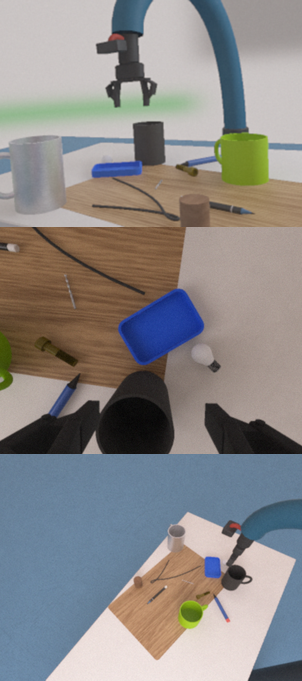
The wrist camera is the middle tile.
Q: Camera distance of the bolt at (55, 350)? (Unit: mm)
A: Estimated at 247 mm.
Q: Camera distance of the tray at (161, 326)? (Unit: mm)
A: Estimated at 250 mm.
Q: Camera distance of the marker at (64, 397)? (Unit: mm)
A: Estimated at 250 mm.
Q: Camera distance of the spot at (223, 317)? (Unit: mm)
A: Estimated at 250 mm.
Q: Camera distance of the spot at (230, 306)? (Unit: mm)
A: Estimated at 249 mm.
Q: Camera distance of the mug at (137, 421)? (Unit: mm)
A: Estimated at 250 mm.
